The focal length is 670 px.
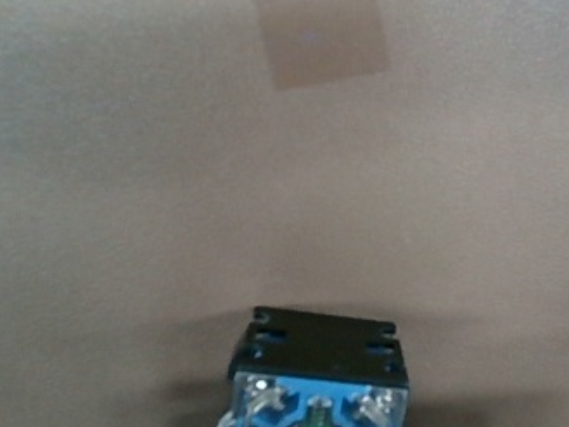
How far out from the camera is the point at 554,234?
0.462 ft

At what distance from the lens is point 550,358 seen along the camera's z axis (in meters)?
0.15

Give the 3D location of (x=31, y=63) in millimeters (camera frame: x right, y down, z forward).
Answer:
(-49, -29, 138)

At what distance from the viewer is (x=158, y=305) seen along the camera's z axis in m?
0.15

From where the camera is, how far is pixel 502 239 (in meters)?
0.14

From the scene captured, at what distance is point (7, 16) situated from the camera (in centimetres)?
13.6

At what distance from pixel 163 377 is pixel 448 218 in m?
0.07

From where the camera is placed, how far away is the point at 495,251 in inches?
5.63

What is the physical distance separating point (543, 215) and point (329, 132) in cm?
5.0

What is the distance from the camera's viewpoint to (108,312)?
0.15 meters

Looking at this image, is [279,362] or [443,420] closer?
[279,362]

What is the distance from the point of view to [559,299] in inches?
5.72

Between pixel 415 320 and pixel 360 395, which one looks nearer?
pixel 360 395

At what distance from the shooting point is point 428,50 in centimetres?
13.2

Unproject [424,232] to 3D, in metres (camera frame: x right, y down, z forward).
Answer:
(0.031, 0.004, 0.143)

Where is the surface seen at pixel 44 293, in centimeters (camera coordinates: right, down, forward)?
(-5.1, 1.7, 15.3)

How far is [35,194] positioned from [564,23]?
11.4 centimetres

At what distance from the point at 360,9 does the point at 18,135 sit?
0.240ft

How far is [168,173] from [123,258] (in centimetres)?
2.2

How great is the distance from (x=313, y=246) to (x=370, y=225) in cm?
1.3

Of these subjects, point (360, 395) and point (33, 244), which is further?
point (33, 244)
